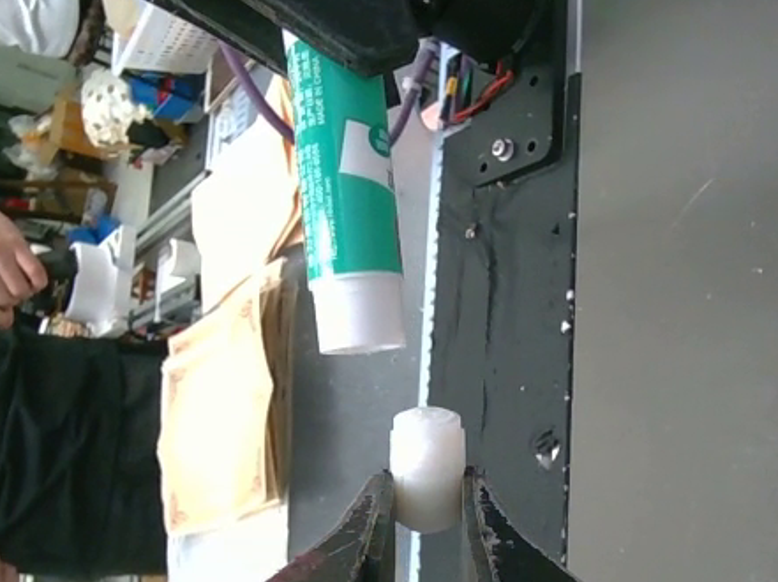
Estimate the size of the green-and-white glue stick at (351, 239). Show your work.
Actual size ≈ 5.5 cm
Edge pixels: (334, 63), (362, 351)
Apparent size = √((362 - 334)² + (351 - 63)²) = 289 px
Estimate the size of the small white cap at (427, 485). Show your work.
Actual size ≈ 2.6 cm
Edge pixels: (427, 408), (427, 531)
Apparent size = 531 - 408 = 123 px
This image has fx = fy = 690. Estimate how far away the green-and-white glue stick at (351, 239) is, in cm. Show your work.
Depth = focal length × actual size / apparent size = 690 × 5.5 / 289 = 13.1 cm
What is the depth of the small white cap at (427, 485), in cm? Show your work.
Depth = focal length × actual size / apparent size = 690 × 2.6 / 123 = 14.6 cm
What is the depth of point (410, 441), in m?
0.14
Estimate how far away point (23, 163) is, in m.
4.25
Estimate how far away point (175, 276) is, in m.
0.82
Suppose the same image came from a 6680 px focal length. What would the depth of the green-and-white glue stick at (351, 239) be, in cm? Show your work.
Depth = focal length × actual size / apparent size = 6680 × 5.5 / 289 = 127.1 cm
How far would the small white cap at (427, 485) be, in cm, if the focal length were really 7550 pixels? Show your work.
Depth = focal length × actual size / apparent size = 7550 × 2.6 / 123 = 159.6 cm
